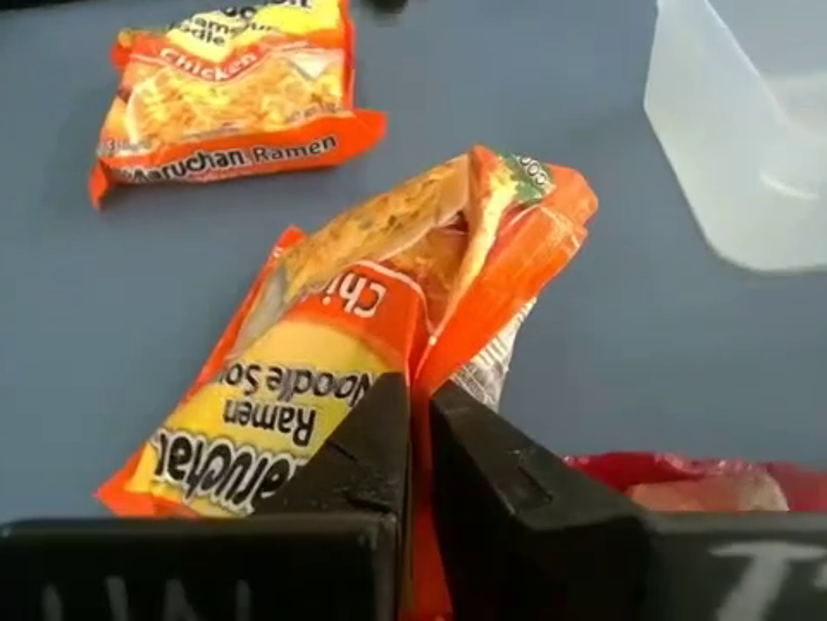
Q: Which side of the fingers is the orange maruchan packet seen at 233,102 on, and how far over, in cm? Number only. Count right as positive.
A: -6.9
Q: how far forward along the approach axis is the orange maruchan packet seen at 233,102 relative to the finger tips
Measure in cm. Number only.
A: 16.0
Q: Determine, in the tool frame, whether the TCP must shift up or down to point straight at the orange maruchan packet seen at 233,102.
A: up
